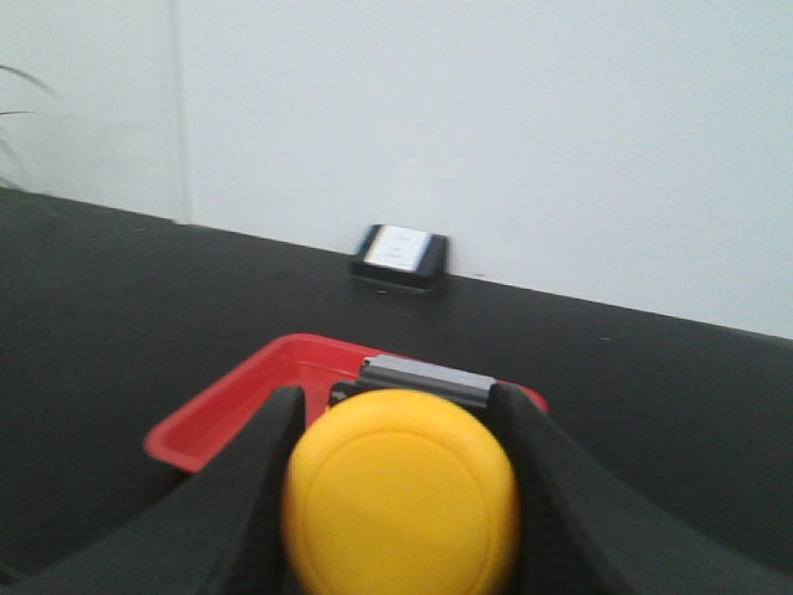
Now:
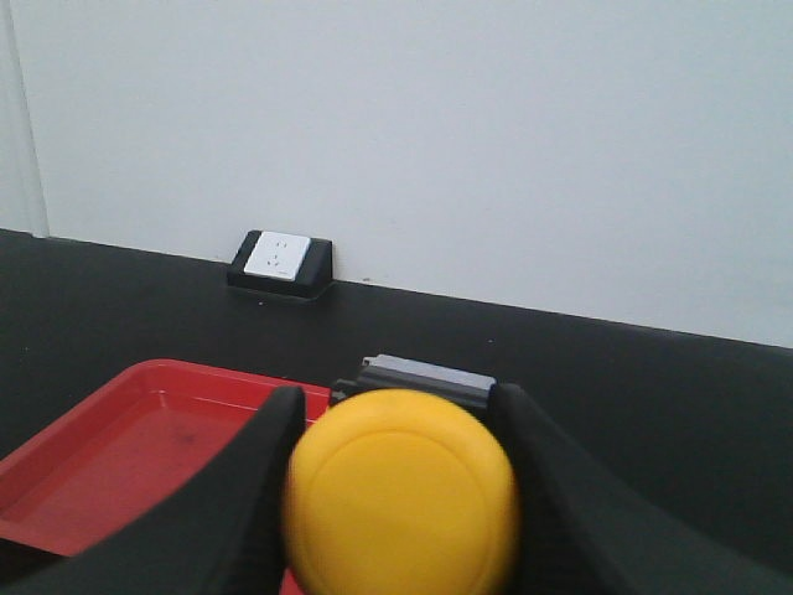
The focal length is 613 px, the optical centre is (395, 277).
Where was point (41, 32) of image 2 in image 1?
[199, 41]
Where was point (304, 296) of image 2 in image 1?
[421, 288]
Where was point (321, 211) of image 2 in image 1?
[441, 208]
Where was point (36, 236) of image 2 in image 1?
[181, 222]
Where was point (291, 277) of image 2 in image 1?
[410, 268]
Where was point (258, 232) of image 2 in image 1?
[381, 226]
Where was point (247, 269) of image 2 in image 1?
[369, 260]
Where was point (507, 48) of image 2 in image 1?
[637, 56]
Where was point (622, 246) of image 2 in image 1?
[746, 253]
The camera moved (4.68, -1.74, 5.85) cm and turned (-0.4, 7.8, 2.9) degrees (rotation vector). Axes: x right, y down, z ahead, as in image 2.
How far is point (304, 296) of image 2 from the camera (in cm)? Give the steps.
Same point in image 1: (421, 288)
Lens distortion: small
Corrected for the turn = (421, 288) rotated by (0.4, -7.8, -2.9) degrees = (338, 285)
Parallax in x = 338 - 304 = 34 px
Pixels from centre = 338 - 395 = -57 px
Depth = (focal length * move right - pixels from centre * move ahead) / parallax = (613 * 4.68 - (-57) * 5.85) / 34 = (2868.84 - (-333.45)) / 34 = 3202.29 / 34 = 94.2 cm
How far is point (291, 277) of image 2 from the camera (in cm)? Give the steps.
Same point in image 1: (410, 268)
Lens distortion: small
Corrected for the turn = (410, 268) rotated by (0.4, -7.8, -2.9) degrees = (326, 265)
Parallax in x = 326 - 291 = 35 px
Pixels from centre = 326 - 395 = -69 px
Depth = (focal length * move right - pixels from centre * move ahead) / parallax = (613 * 4.68 - (-69) * 5.85) / 35 = (2868.84 - (-403.65)) / 35 = 3272.49 / 35 = 93.5 cm
